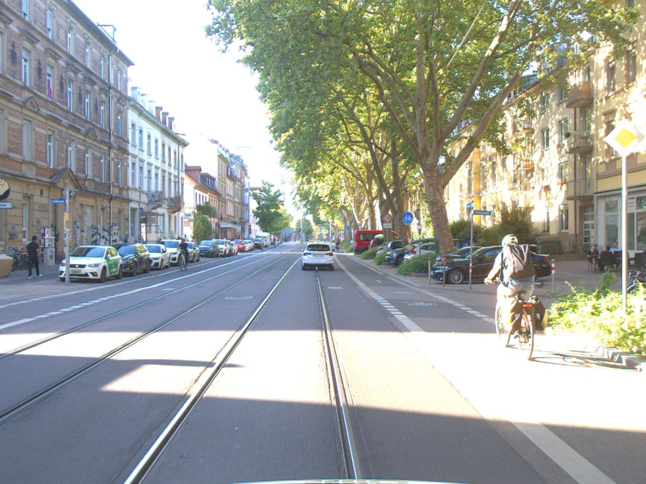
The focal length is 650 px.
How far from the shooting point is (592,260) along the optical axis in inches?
1183

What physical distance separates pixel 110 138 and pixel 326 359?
43693 mm

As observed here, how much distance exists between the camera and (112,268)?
27.9 metres

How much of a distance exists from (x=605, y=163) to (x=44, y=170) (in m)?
32.1

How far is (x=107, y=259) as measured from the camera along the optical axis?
90.4ft

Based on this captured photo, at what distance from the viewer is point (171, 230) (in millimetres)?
70314

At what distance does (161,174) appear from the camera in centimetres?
6549

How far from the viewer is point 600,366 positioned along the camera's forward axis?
328 inches

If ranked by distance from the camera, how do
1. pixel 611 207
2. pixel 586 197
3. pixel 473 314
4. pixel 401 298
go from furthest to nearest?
pixel 586 197 → pixel 611 207 → pixel 401 298 → pixel 473 314

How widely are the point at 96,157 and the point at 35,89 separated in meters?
10.5

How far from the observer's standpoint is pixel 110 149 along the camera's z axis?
4838 cm

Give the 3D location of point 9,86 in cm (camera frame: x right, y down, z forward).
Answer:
(-1549, -734, 3218)

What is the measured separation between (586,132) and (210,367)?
123 feet

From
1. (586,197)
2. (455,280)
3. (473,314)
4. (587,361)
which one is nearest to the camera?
(587,361)

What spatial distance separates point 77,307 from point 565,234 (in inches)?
1415

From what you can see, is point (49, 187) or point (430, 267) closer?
point (430, 267)

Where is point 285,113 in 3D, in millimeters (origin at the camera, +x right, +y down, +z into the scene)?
(-2165, -7056, 37440)

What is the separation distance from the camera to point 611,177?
122ft

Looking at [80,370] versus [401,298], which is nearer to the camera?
[80,370]

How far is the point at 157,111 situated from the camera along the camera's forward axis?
6589 centimetres

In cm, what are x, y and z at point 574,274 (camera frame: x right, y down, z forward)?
(1096, 133, 2845)

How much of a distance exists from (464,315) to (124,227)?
42.0 meters

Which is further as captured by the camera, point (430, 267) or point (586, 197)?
point (586, 197)
